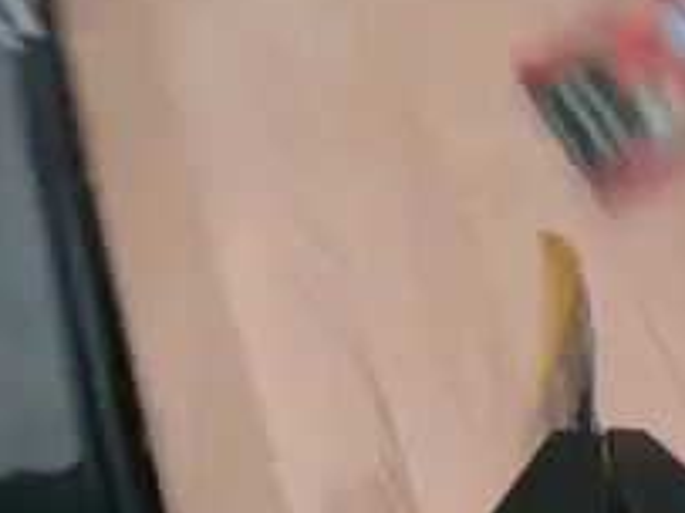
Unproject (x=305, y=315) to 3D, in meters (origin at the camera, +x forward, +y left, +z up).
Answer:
(0.409, 0.012, -0.022)

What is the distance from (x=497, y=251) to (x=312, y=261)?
75 millimetres

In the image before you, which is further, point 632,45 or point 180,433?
point 180,433

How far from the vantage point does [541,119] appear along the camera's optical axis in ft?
1.27

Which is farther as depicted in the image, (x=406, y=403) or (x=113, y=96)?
(x=113, y=96)

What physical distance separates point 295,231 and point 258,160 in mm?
38

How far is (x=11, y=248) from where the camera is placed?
500mm

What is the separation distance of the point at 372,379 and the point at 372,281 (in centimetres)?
3.7

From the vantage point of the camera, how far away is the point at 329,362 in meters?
0.40

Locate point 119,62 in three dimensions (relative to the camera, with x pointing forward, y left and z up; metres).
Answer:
(0.502, 0.095, 0.084)

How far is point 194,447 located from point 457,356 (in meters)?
0.11

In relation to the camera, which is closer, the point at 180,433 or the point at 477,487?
the point at 477,487

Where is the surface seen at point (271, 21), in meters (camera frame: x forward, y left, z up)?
(0.466, 0.027, 0.096)

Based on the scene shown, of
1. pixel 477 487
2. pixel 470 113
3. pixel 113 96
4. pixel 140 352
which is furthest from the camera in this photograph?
pixel 113 96

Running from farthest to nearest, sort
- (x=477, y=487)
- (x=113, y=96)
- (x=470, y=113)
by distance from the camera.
1. (x=113, y=96)
2. (x=470, y=113)
3. (x=477, y=487)

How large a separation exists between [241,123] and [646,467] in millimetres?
375

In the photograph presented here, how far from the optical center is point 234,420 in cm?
40.8

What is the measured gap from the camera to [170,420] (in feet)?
1.39

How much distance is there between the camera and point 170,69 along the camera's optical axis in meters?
0.49

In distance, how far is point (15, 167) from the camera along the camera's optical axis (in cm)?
51.5

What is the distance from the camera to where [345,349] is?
0.39m

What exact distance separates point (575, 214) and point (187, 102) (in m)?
0.18

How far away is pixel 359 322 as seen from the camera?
396 millimetres
